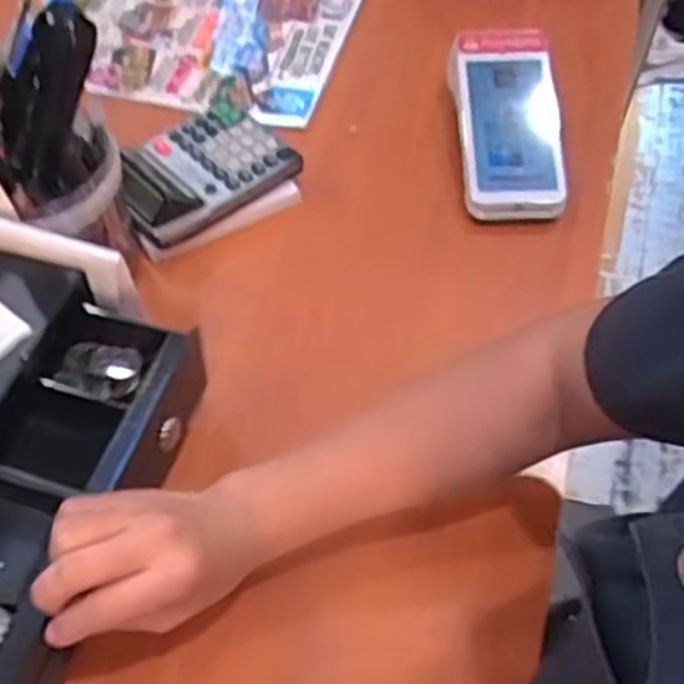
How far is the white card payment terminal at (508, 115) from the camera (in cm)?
68.4
